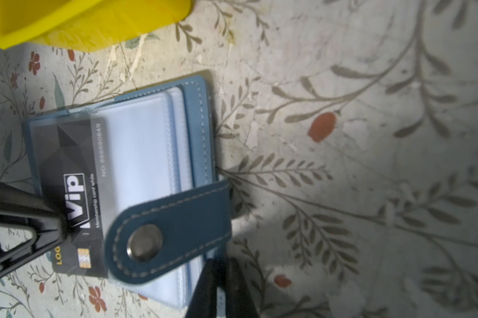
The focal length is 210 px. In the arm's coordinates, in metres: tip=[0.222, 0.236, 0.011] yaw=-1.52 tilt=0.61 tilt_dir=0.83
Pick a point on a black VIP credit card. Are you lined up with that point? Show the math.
Black VIP credit card: at (73, 194)
Going straight down, the gripper lands at: (224, 270)
Error right in the picture: about -0.087 m
Error up in the picture: about 0.026 m
Picture right, in the arm's axes = (cos(yaw), sin(yaw)) = (cos(-1.52), sin(-1.52)) = (0.051, -0.999)
Picture up, in the arm's axes = (-sin(yaw), cos(yaw)) = (0.999, 0.051)
Move = error right * picture right + error up * picture up = -0.087 * (0.051, -0.999) + 0.026 * (0.999, 0.051) = (0.022, 0.088) m
Goal = tip + move = (0.222, 0.236) + (0.022, 0.088) = (0.244, 0.324) m
Distance to move = sqrt(0.022^2 + 0.088^2) = 0.091 m
Lined up (within 0.02 m)? 0.091 >= 0.02, so no
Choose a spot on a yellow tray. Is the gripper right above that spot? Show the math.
Yellow tray: at (89, 18)
Going straight down, the gripper lands at: (224, 270)
Error right in the picture: about -0.041 m
Error up in the picture: about 0.098 m
Picture right, in the arm's axes = (cos(yaw), sin(yaw)) = (cos(-1.52), sin(-1.52)) = (0.051, -0.999)
Picture up, in the arm's axes = (-sin(yaw), cos(yaw)) = (0.999, 0.051)
Move = error right * picture right + error up * picture up = -0.041 * (0.051, -0.999) + 0.098 * (0.999, 0.051) = (0.096, 0.046) m
Goal = tip + move = (0.222, 0.236) + (0.096, 0.046) = (0.318, 0.282) m
Distance to move = sqrt(0.096^2 + 0.046^2) = 0.106 m
Lined up (within 0.02 m)? 0.106 >= 0.02, so no
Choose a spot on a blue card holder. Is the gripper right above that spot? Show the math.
Blue card holder: at (196, 124)
Going straight down, the gripper lands at: (224, 270)
Error right in the picture: about -0.011 m
Error up in the picture: about 0.062 m
Picture right, in the arm's axes = (cos(yaw), sin(yaw)) = (cos(-1.52), sin(-1.52)) = (0.051, -0.999)
Picture up, in the arm's axes = (-sin(yaw), cos(yaw)) = (0.999, 0.051)
Move = error right * picture right + error up * picture up = -0.011 * (0.051, -0.999) + 0.062 * (0.999, 0.051) = (0.061, 0.014) m
Goal = tip + move = (0.222, 0.236) + (0.061, 0.014) = (0.283, 0.250) m
Distance to move = sqrt(0.061^2 + 0.014^2) = 0.063 m
Lined up (within 0.02 m)? 0.063 >= 0.02, so no
